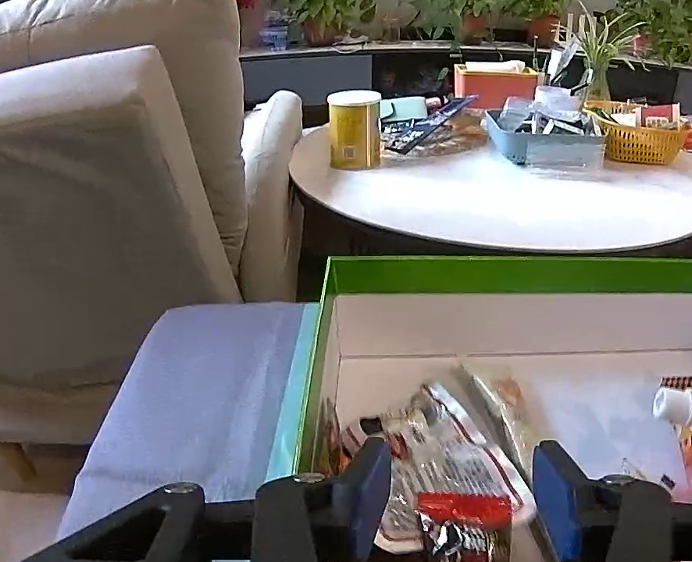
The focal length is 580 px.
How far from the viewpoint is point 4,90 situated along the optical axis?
412 mm

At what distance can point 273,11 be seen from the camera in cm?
220.3

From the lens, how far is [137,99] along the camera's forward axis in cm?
40.7

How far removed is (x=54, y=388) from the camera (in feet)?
2.66

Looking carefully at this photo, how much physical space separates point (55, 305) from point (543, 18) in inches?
86.67

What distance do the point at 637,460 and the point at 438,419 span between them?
10.5cm

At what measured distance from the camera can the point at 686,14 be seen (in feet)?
6.87

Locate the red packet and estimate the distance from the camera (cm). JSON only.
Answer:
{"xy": [462, 543], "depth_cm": 19.5}

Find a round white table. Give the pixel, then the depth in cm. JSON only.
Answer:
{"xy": [505, 192], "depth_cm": 81.3}

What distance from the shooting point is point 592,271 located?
1.004ft

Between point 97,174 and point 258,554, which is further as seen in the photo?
point 97,174

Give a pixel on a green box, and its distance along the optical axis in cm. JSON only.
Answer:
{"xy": [536, 268], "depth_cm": 30.9}

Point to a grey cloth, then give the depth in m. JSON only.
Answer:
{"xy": [208, 387], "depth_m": 0.331}

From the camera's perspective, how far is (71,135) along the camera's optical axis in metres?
0.42

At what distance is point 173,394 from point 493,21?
2258 millimetres

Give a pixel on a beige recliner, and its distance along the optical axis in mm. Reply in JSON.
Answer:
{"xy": [29, 168], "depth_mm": 438}

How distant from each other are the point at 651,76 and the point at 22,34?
7.974ft

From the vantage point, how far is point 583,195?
2.617ft

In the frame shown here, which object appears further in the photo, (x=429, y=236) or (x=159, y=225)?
(x=429, y=236)

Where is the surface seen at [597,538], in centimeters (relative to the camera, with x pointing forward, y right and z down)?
(8.7, 4.2, 4.4)

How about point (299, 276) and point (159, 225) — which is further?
point (299, 276)

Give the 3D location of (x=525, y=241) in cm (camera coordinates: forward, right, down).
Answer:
(67.3, 21.1, -4.8)
